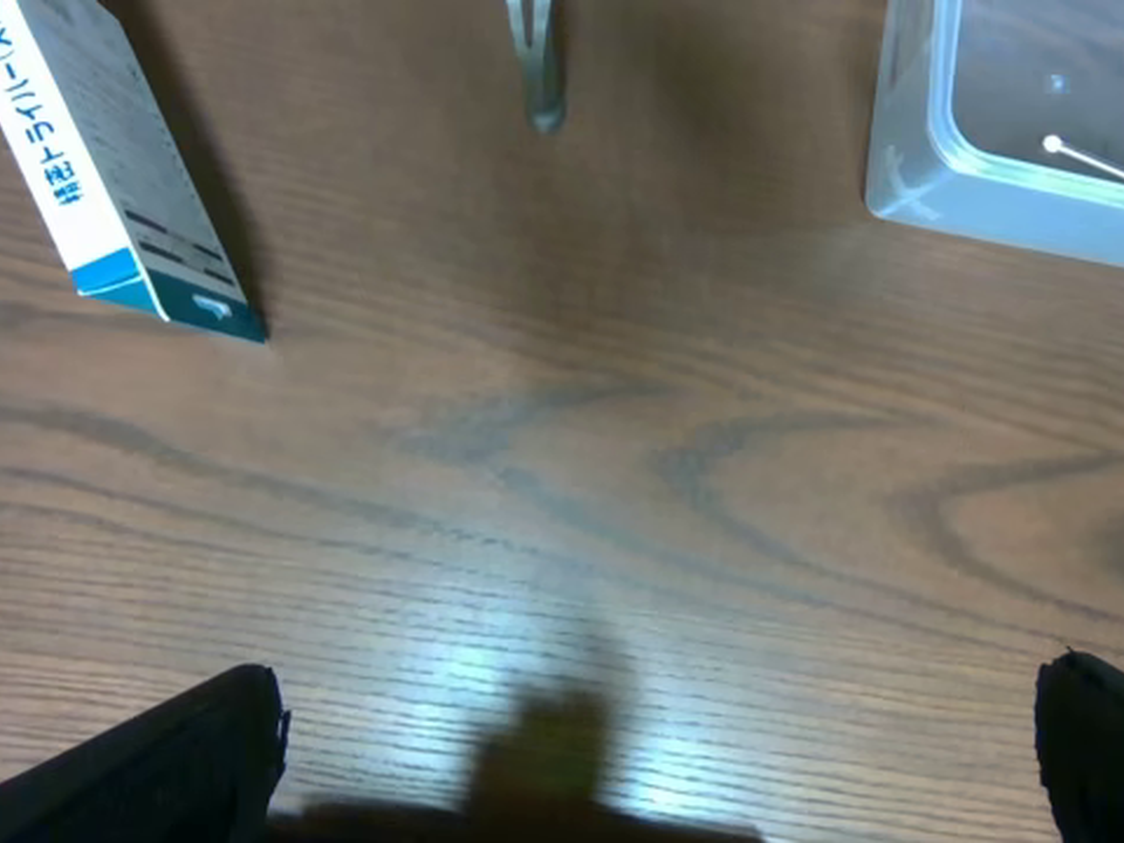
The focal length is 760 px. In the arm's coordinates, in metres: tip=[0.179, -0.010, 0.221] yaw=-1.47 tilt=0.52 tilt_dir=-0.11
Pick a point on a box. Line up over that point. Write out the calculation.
Box: at (45, 48)
Where the gripper would land: (595, 526)
Gap right in the image ≈ -0.184 m
Gap up in the image ≈ 0.160 m
Image right, in the arm's axes = (cos(yaw), sin(yaw)) = (cos(-1.47), sin(-1.47)) = (0.101, -0.995)
Image up, in the arm's axes = (-sin(yaw), cos(yaw)) = (0.995, 0.101)
Move = gap right × image right + gap up × image up = -0.184 × (0.101, -0.995) + 0.160 × (0.995, 0.101) = (0.141, 0.199) m
New position = tip + move = (0.179, -0.010) + (0.141, 0.199) = (0.320, 0.189) m
Length of the move = √(0.141² + 0.199²) = 0.244 m
Lined up before moving (within 0.02 m)? 0.244 ≥ 0.02, so no
